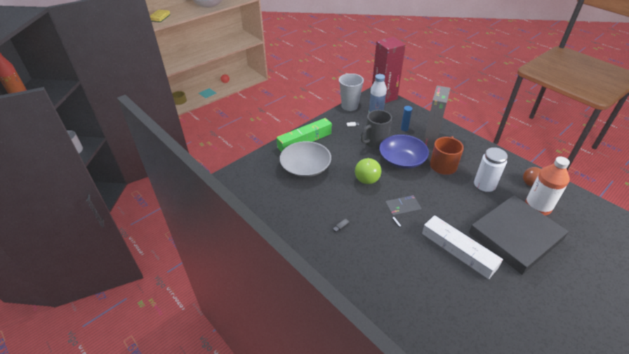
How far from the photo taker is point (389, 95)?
59.19 inches

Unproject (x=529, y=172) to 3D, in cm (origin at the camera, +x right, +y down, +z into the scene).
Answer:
(61.2, -1.3, 117.1)

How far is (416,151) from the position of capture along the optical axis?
129.7 cm

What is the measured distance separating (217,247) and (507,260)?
689 millimetres

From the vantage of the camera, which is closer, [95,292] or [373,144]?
[373,144]

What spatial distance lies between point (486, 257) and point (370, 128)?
20.41 inches

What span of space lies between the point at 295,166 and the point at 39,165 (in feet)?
2.498

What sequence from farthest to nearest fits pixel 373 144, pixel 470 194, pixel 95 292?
pixel 95 292 → pixel 373 144 → pixel 470 194

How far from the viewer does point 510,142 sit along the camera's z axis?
92.83 inches

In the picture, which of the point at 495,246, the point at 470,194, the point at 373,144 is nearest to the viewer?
the point at 495,246

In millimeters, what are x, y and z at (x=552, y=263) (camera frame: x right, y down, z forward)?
(583, 210, 1006)

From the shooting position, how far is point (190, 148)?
234.1 cm

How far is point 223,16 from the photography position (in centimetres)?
267.6

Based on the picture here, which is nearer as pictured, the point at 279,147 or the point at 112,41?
the point at 279,147

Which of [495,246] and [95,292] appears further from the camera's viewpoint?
[95,292]

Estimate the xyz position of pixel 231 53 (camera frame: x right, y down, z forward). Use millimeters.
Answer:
(-520, -775, 2575)

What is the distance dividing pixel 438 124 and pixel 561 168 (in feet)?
1.192

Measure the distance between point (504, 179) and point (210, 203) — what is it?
880mm

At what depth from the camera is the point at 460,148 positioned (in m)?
1.221

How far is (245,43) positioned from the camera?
266.2 cm

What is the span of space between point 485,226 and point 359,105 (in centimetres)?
66.3

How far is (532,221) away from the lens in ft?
3.469

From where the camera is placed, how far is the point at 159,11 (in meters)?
2.299
